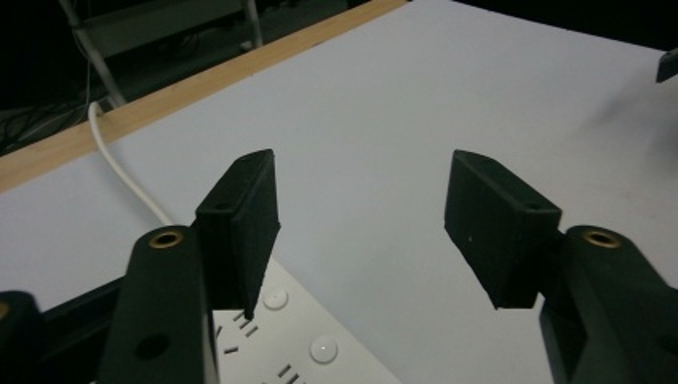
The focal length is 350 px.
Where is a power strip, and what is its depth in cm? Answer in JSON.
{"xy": [293, 348], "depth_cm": 19.0}
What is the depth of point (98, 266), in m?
0.27
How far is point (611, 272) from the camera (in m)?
0.06
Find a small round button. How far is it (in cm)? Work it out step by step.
Pixel: (323, 346)
Edge pixels: (314, 359), (334, 339)
Size in pixels = √((334 - 314)² + (359 - 339)²) = 28 px
True size ≈ 1.5 cm
Depth = focal length × true size / size in pixels = 350 × 1.5 / 28 = 18.8 cm
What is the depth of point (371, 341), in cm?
22.1
